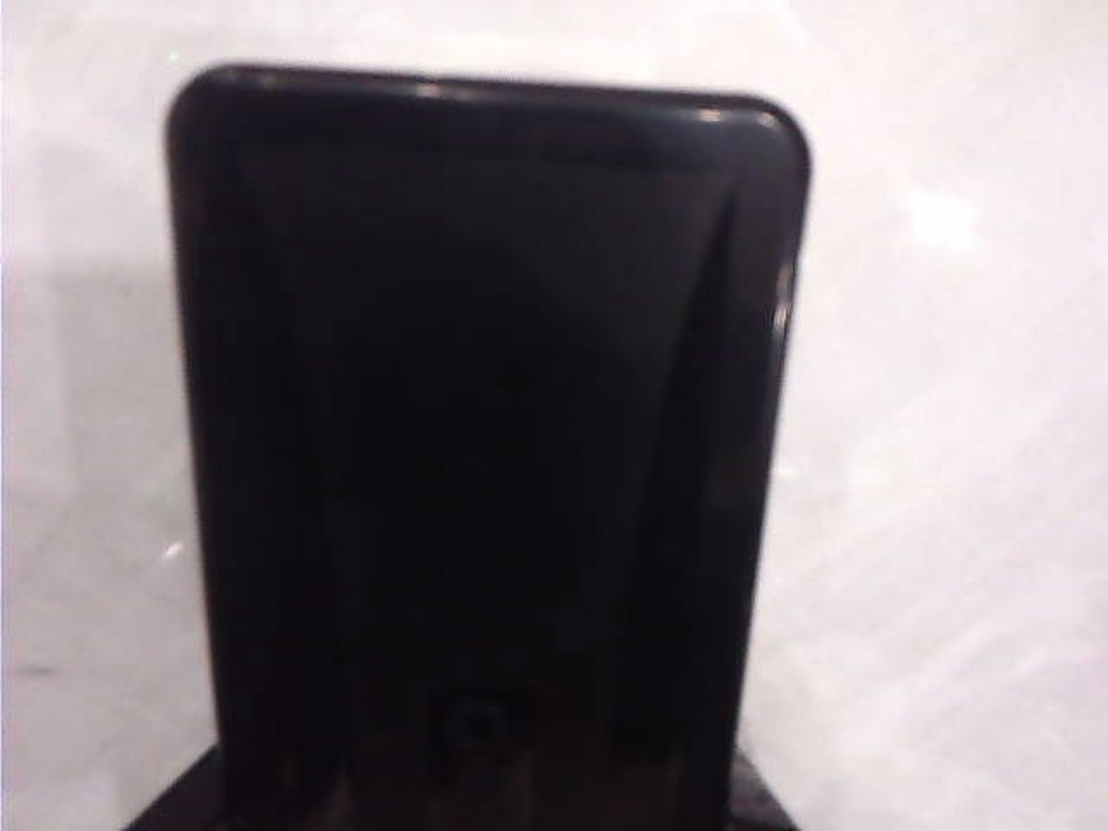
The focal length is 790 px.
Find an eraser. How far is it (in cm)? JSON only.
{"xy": [483, 435], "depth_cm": 6.6}
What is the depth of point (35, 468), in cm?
10.2
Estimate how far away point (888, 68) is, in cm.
9.1
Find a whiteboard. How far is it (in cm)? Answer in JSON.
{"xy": [953, 435], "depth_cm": 10.3}
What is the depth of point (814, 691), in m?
0.116
